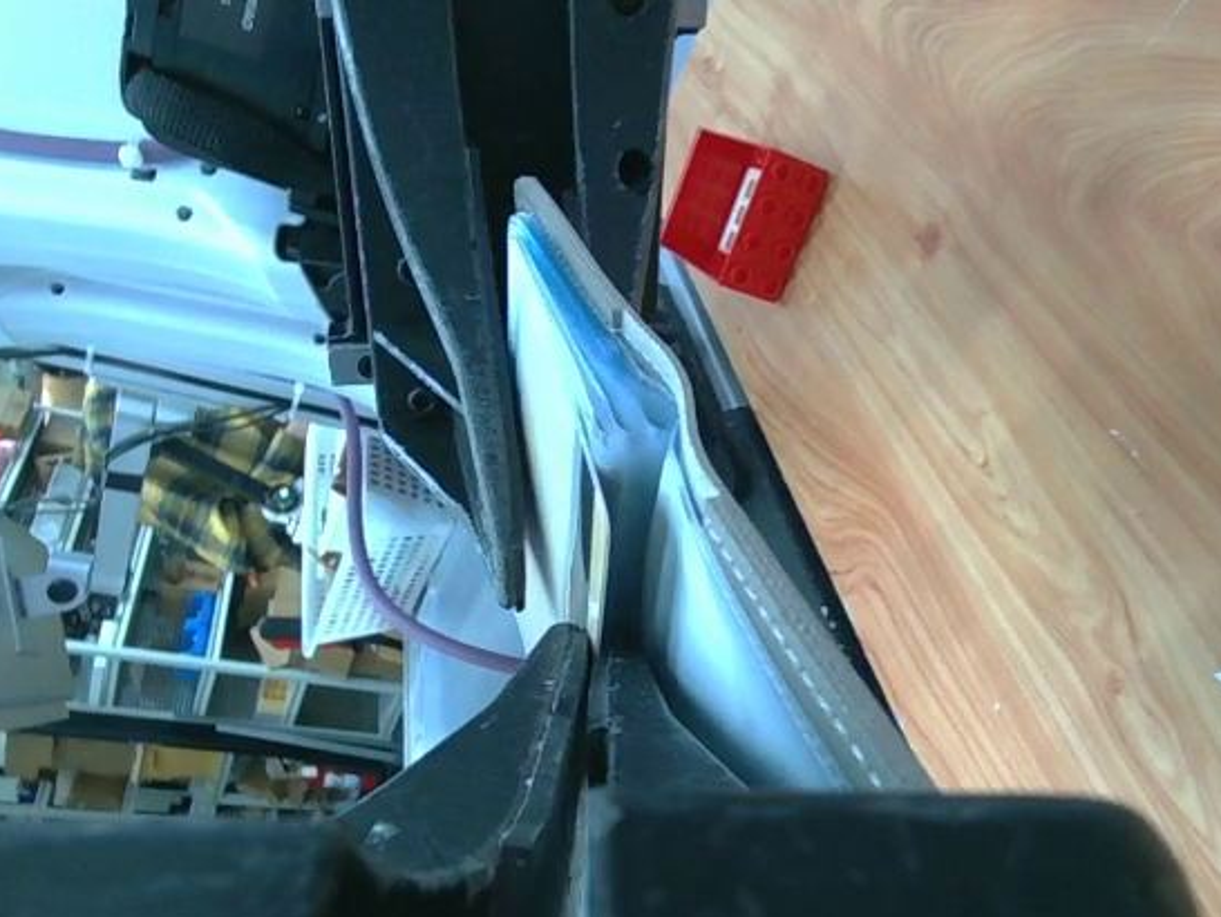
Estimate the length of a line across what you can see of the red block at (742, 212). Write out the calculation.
Physical size ≈ 6.1 cm
Endpoints: (717, 281), (767, 149)
Size in the image = sqrt((767 - 717)^2 + (281 - 149)^2) = 141 px
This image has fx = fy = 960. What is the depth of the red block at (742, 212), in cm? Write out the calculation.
Depth = focal length * physical size / size in the image = 960 * 6.1 / 141 = 41.5 cm
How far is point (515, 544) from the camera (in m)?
0.16
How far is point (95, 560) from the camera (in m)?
0.86
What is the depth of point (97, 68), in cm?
61.0
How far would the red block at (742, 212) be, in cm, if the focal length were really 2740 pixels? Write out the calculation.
Depth = focal length * physical size / size in the image = 2740 * 6.1 / 141 = 118.5 cm
